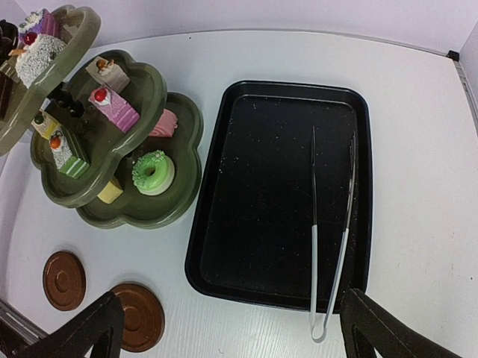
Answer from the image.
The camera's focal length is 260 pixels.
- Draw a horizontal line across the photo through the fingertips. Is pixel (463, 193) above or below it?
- Above
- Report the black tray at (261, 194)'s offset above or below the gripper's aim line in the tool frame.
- 9.5 cm down
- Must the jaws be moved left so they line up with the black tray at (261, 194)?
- No
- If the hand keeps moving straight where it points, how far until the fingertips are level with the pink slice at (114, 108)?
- 20.5 cm
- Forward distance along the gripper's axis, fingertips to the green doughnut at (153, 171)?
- 29.9 cm
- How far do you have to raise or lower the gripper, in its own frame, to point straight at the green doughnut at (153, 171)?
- 7.6 cm down
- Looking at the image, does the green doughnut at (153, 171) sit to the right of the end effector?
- No
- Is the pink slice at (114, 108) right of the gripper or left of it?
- Left
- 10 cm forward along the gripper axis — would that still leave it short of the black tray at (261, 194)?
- Yes
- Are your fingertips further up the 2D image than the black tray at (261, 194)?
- No
